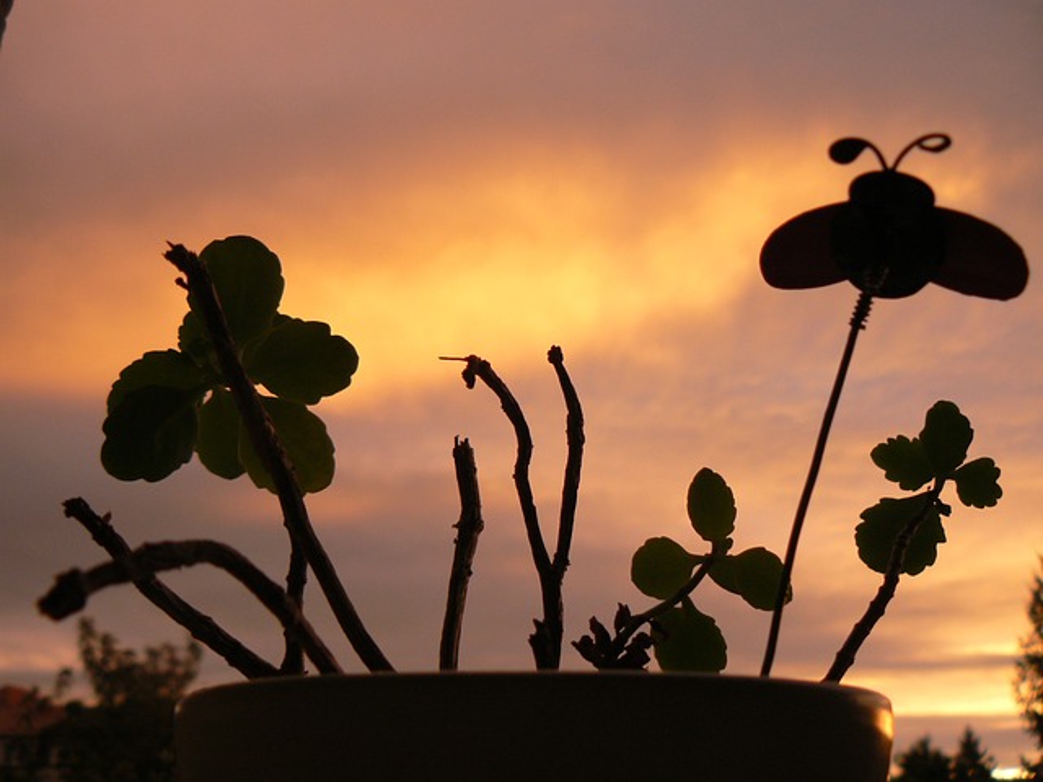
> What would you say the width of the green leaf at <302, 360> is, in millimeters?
28mm.
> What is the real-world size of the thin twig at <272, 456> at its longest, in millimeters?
134mm.
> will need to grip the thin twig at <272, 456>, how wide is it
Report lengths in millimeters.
7mm.
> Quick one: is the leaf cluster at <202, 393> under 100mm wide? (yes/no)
Yes.
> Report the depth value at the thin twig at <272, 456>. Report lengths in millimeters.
485mm.
